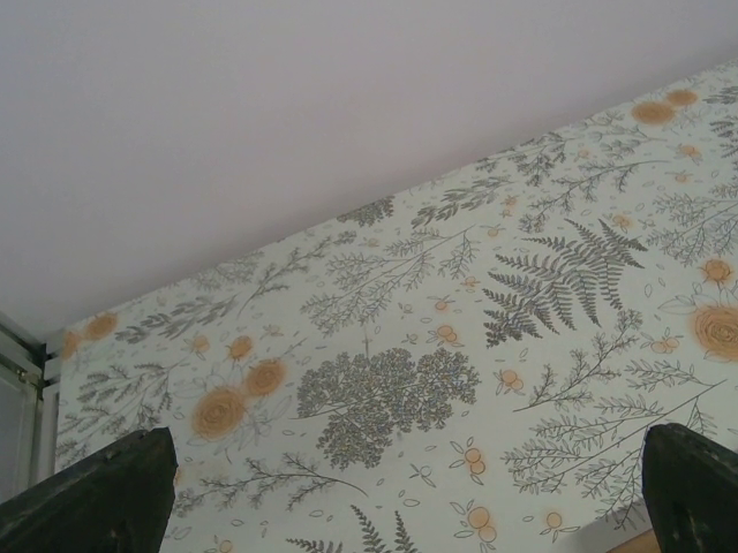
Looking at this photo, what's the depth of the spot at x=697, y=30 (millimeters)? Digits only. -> 496
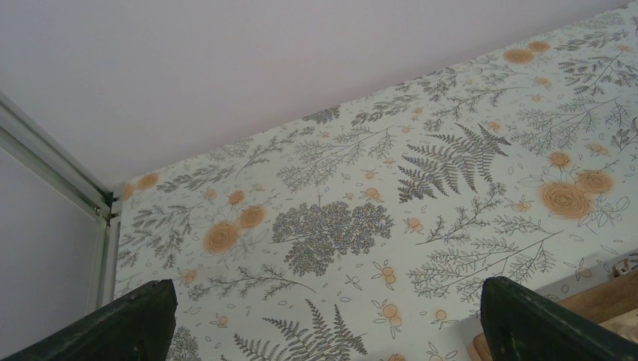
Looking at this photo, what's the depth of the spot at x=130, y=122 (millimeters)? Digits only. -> 420
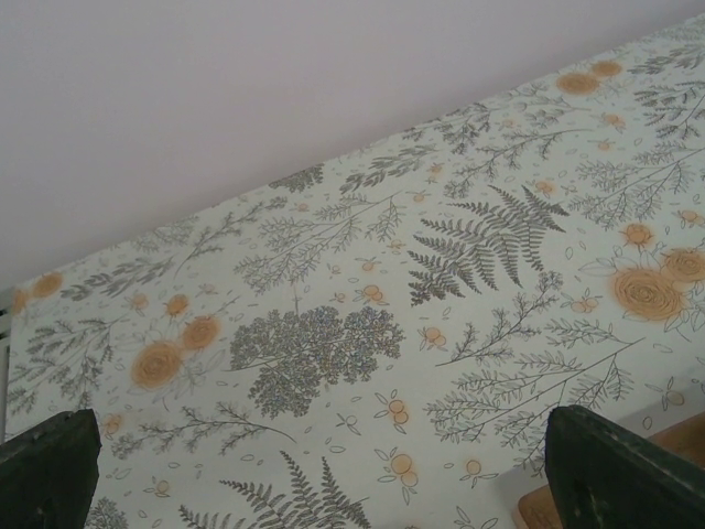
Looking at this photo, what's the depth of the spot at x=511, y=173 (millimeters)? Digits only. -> 446
